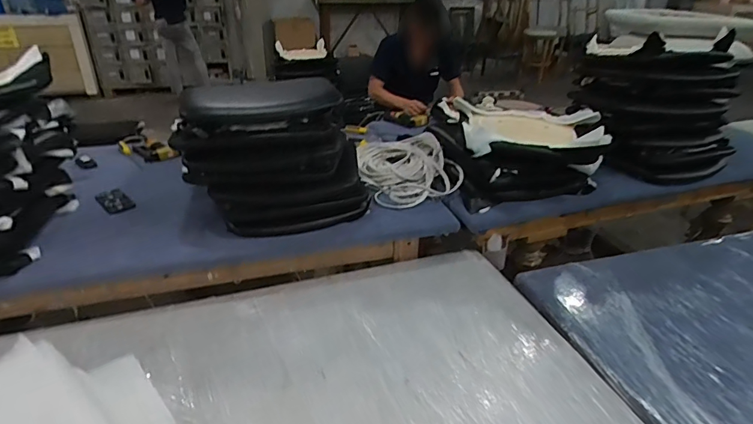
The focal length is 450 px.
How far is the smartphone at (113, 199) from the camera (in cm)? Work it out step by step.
Edges: (94, 197), (136, 205)
Real size across the line of sight ≈ 14.0 cm
Size in pixels = √((136 − 94)² + (205 − 197)²) = 43 px
Depth = focal length × real size / size in pixels = 450 × 14.0 / 43 = 146.5 cm
